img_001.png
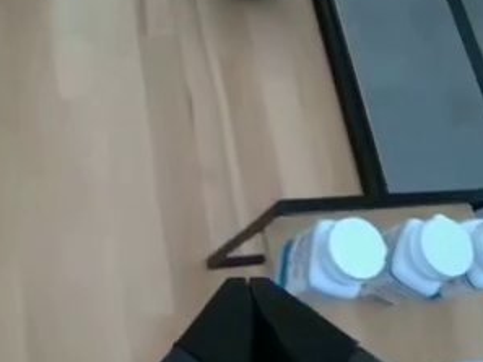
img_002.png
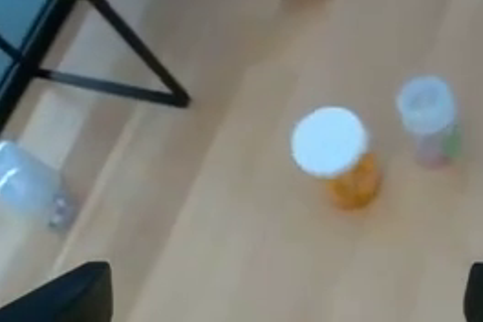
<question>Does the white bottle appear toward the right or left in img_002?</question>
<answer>left</answer>
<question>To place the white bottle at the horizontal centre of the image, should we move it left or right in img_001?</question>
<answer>left</answer>
